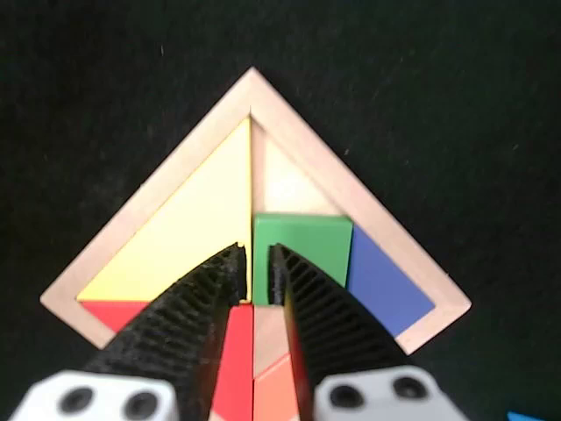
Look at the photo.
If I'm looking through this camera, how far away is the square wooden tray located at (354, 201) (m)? 0.152
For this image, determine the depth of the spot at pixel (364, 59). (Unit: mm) 138
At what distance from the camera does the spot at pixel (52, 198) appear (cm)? 15.2
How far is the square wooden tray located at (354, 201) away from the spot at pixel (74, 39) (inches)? 4.5
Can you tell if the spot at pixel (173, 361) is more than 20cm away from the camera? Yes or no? no
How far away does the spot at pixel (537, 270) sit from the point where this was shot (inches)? 6.3
